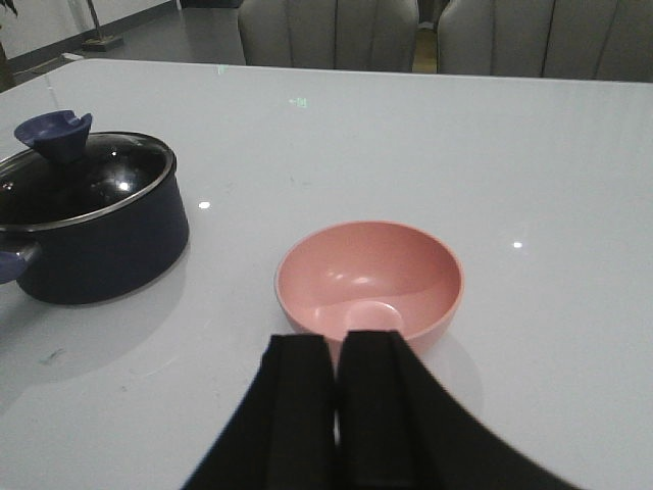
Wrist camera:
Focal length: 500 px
I'm aiming for the pot near column 94, row 224: left or right from here?
Answer:
Left.
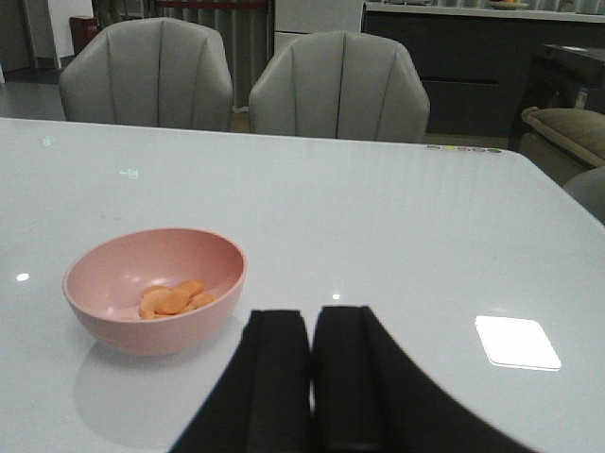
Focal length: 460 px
I'm aiming for the bowl near column 106, row 282: left or right from here?
Answer:
Left.
